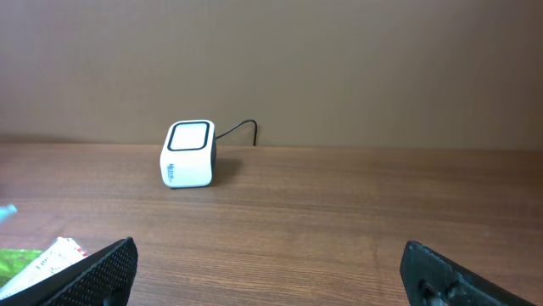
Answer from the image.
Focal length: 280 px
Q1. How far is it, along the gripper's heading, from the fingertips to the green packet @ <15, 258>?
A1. approximately 0.180 meters

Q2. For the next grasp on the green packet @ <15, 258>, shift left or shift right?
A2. left

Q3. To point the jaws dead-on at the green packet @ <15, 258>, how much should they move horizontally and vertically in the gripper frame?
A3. left 0.317 meters, down 0.191 meters

